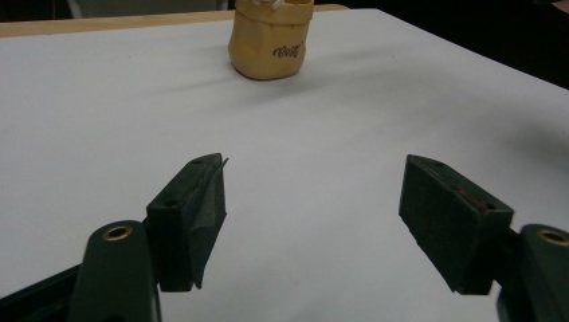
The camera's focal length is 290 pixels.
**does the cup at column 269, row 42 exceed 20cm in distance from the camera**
yes

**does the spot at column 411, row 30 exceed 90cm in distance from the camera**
no

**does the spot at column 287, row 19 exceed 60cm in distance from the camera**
no

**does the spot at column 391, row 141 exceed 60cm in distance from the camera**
no

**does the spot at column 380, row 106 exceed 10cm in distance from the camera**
yes

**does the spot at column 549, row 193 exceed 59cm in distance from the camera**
no

